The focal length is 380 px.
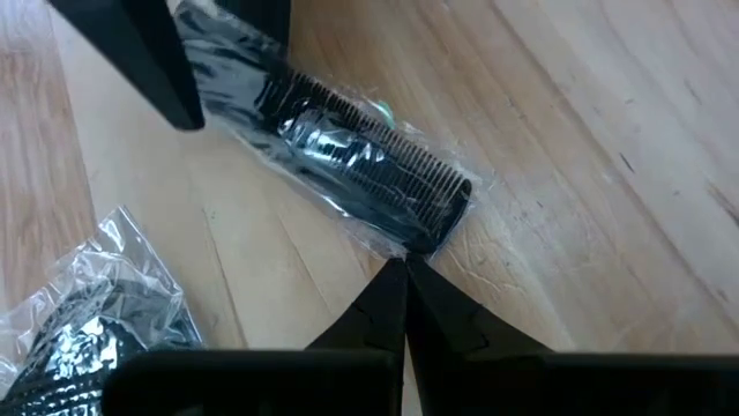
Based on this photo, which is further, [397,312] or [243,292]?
[243,292]

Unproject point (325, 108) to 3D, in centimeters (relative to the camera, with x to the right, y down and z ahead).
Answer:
(-1.2, -2.6, 9.8)

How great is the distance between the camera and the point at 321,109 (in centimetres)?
9.8

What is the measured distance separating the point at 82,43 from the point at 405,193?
126 millimetres

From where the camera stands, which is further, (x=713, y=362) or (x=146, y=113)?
(x=146, y=113)

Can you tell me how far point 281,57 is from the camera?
0.343 ft

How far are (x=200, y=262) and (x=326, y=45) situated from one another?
2.69 inches

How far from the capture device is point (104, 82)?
0.123 m

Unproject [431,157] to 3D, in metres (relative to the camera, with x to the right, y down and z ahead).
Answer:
(0.015, -0.012, 0.091)

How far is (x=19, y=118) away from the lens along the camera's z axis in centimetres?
12.4

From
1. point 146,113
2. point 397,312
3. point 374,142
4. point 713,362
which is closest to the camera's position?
point 713,362

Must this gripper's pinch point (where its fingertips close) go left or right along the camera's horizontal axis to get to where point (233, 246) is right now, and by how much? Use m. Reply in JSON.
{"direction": "left", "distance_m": 0.046}

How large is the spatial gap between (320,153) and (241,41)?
0.043m

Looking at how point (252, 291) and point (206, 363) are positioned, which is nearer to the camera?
point (206, 363)

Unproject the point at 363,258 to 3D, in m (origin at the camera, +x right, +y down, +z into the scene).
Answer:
(-0.002, 0.012, 0.092)

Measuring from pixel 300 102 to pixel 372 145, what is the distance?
2.4 centimetres

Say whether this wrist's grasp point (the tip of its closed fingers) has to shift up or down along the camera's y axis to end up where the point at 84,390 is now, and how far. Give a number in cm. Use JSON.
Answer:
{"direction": "down", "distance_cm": 2.8}

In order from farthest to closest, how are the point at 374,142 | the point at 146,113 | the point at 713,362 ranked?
the point at 146,113 > the point at 374,142 > the point at 713,362

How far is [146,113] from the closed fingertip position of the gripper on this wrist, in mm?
95

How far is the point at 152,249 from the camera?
0.343 feet

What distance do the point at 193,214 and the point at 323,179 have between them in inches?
1.51

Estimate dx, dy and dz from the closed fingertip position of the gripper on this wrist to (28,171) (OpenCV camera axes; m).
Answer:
(-0.122, -0.031, 0.012)

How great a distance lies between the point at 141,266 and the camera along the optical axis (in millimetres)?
104

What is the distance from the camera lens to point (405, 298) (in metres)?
0.081

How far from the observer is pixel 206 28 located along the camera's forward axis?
109mm

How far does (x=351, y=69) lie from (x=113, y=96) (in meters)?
0.082

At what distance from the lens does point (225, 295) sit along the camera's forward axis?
9.7 centimetres
